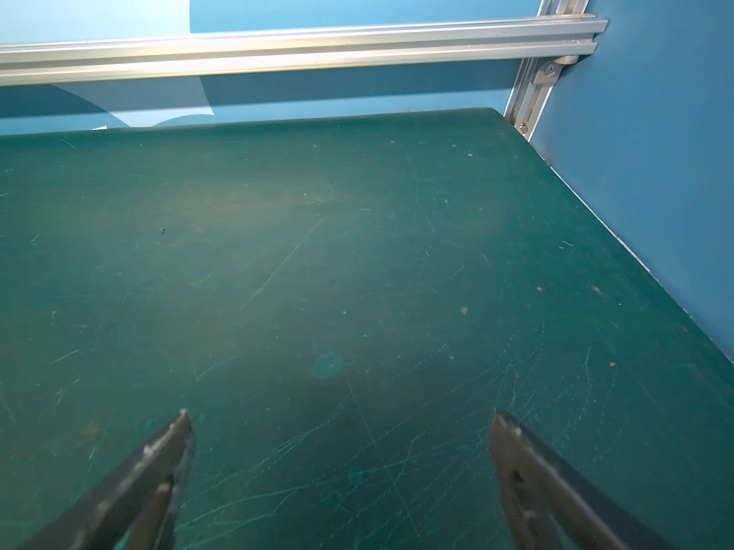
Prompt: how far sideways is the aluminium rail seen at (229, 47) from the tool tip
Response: 119 millimetres left.

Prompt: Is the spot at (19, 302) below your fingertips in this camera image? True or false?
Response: False.

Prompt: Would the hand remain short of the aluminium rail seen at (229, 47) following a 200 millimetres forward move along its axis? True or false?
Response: True.

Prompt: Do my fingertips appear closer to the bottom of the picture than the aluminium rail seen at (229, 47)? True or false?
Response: True.

